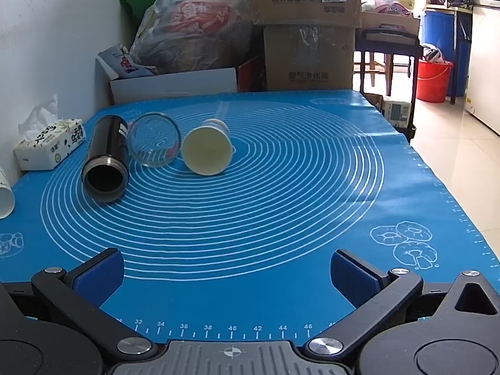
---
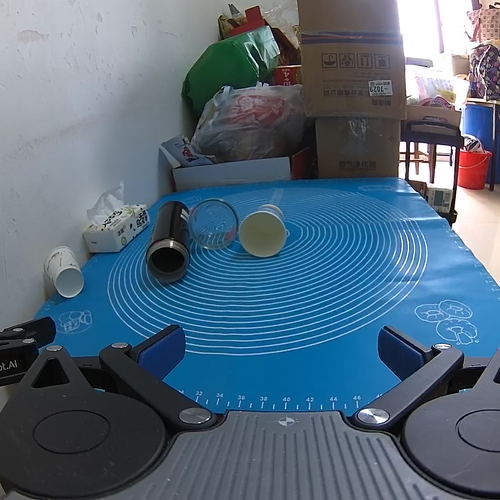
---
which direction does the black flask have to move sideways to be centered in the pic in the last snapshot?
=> right
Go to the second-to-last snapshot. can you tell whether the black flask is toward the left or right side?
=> left
